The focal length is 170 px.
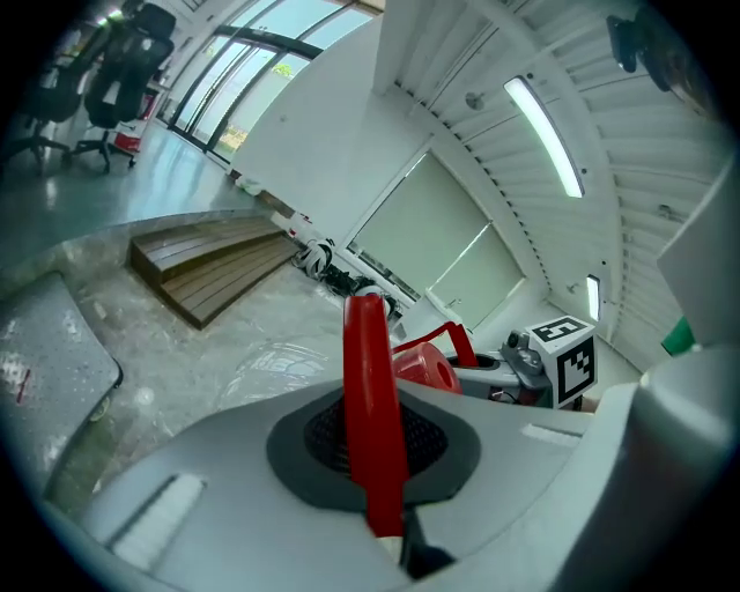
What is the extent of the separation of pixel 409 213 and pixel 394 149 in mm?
1023

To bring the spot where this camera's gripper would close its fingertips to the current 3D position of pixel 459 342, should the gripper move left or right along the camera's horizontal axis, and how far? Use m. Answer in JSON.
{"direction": "right", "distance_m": 0.108}

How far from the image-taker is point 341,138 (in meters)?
2.029

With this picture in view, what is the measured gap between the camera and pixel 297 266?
2119 mm

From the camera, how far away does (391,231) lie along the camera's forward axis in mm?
2814

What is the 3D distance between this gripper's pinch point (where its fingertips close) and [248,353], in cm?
109.3

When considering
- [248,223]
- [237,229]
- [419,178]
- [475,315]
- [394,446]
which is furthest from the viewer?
[475,315]

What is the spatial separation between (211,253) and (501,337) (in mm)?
5682

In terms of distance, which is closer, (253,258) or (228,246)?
(228,246)

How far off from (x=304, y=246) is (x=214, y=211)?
1447 millimetres

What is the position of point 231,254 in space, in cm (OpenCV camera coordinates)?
(-114.8, -31.8, 123.1)

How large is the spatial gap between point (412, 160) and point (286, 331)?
2814 mm

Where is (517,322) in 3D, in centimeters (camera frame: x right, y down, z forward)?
(390.3, 77.2, 372.1)

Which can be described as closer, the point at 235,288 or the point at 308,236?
the point at 235,288

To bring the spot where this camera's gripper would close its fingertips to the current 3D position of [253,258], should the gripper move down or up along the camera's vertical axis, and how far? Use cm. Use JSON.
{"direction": "up", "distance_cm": 37.2}

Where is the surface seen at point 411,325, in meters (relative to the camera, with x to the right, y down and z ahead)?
(0.590, 0.456, 2.351)

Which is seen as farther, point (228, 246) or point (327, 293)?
point (327, 293)

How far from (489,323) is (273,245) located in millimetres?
4644

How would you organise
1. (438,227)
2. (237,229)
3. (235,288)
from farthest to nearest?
(438,227) > (237,229) > (235,288)

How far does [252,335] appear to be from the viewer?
99.1 cm

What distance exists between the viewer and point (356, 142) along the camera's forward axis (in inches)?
81.73

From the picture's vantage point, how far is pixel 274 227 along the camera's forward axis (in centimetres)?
205.5

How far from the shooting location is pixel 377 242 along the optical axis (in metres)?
2.886

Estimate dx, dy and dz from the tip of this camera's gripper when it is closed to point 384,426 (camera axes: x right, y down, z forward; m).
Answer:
(-0.001, 0.007, -0.043)

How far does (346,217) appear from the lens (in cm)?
256.1

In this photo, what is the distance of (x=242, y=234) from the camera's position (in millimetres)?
1392

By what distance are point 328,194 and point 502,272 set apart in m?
3.748
